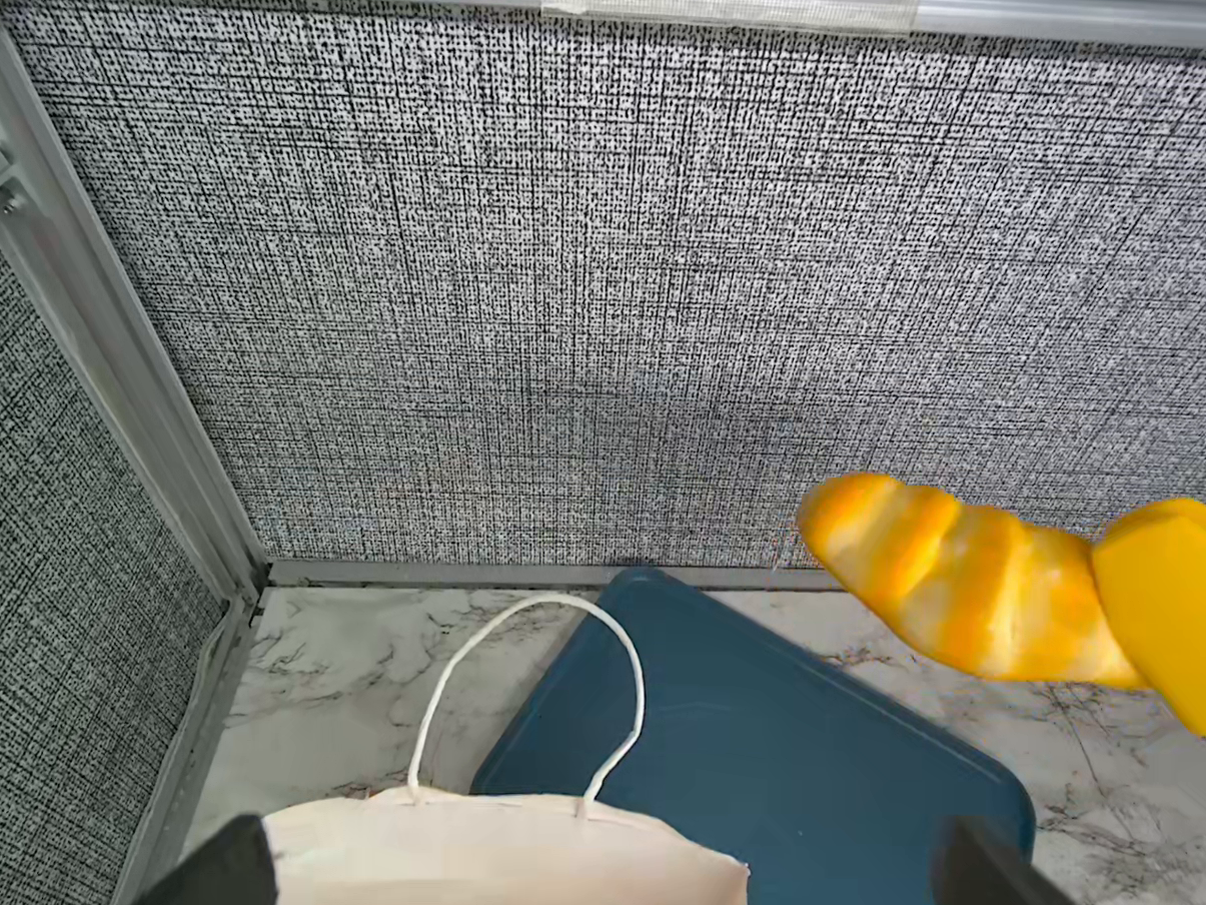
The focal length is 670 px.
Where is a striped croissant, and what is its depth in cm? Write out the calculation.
Location: (980, 585)
Edges: (950, 665), (1001, 510)
Apparent size = sqrt((1001 - 950)^2 + (665 - 510)^2) = 163 px
Real size ≈ 5.4 cm
Depth = focal length * real size / apparent size = 670 * 5.4 / 163 = 22.2 cm
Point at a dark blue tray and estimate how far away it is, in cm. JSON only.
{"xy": [786, 764], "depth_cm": 52.9}
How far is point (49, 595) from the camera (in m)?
0.442
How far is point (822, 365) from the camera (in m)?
0.520
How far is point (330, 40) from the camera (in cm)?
37.3
